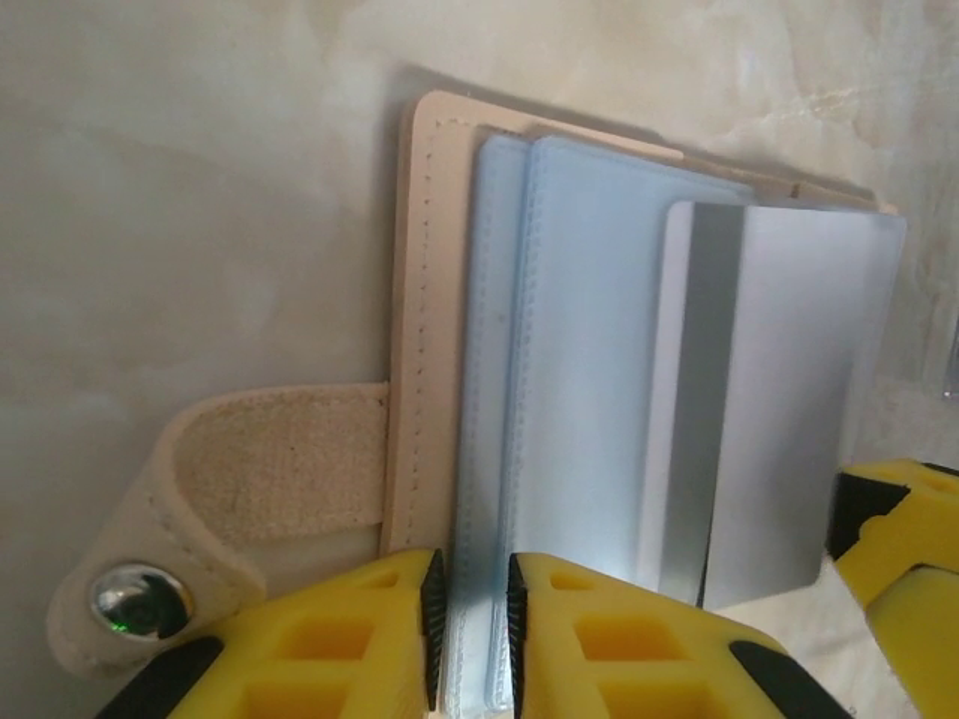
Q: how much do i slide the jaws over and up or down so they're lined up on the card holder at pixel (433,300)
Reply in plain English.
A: Jog 0.006 metres left and 0.043 metres up.
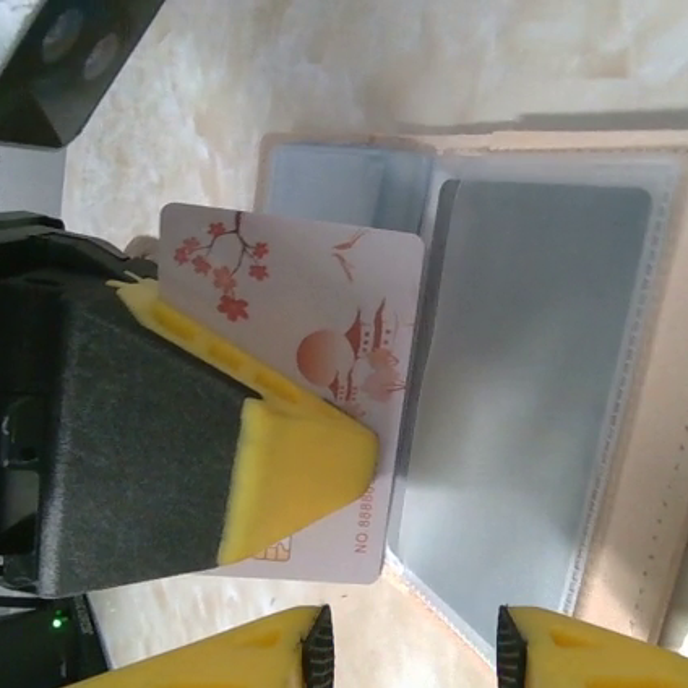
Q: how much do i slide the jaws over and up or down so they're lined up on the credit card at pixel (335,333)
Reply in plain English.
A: Jog 0.017 metres left and 0.025 metres up.
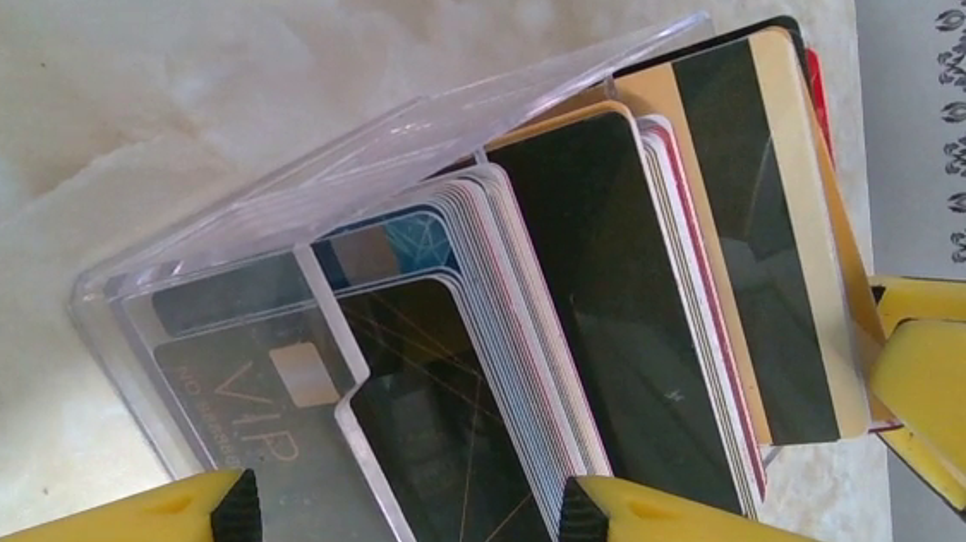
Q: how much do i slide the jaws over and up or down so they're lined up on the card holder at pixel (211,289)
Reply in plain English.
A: Jog 0.030 metres left and 0.024 metres up.
